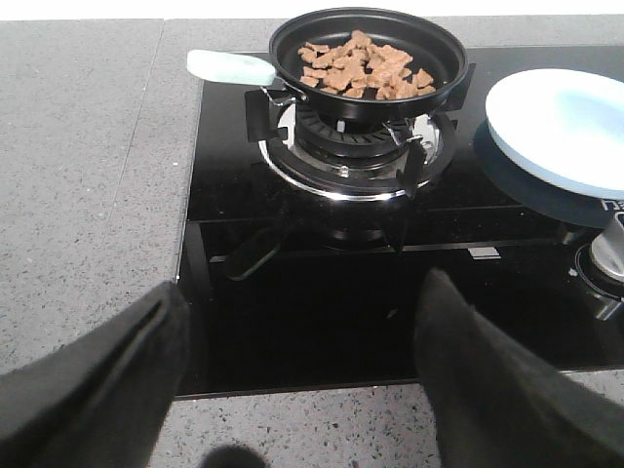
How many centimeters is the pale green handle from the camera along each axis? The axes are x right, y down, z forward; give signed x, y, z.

(-6.0, -9.5, 31.6)

